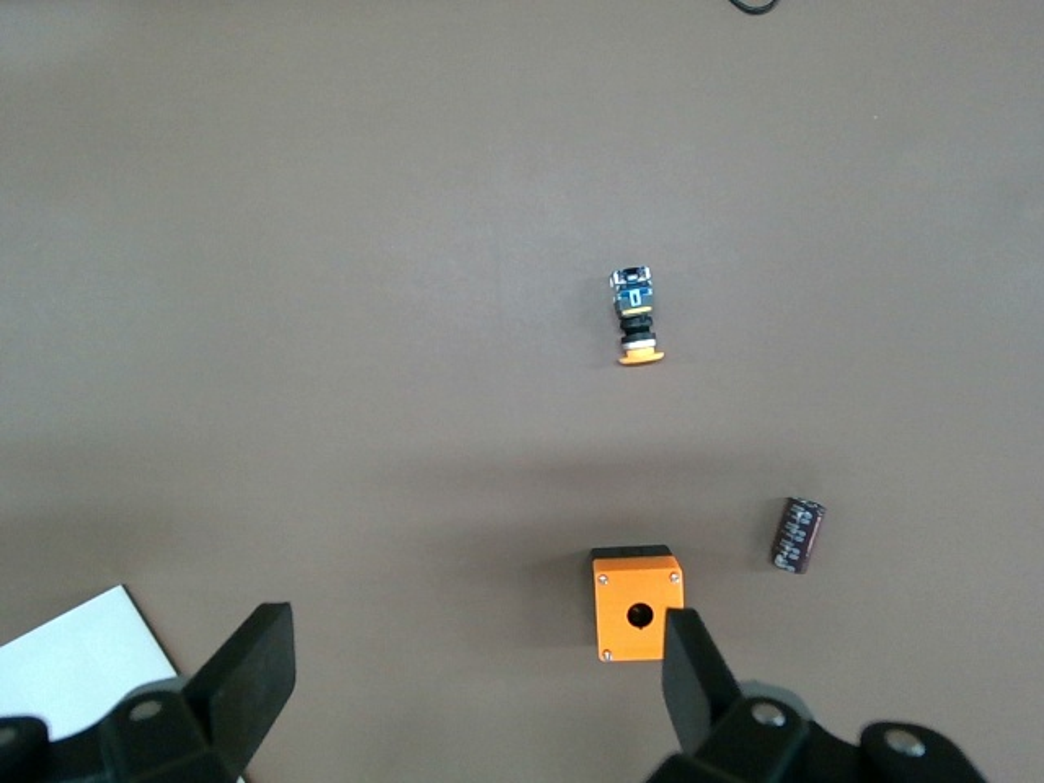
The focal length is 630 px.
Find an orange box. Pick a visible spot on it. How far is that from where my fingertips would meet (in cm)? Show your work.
Where the fingertips would meet: at (484, 623), depth ≈ 16.4 cm
Orange box: at (640, 583), depth ≈ 52.1 cm
Forward = object depth - fingertip depth = 52.1 - 16.4 = 35.7 cm
Right of the fingertips ≈ 10.5 cm
Down from the fingertips ≈ 9.6 cm
Total distance = √(forward² + right² + down²) = √(35.7² + 10.5² + 9.6²) = 38.4 cm
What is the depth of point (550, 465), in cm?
57.8
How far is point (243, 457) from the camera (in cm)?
59.3
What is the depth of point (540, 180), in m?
0.56
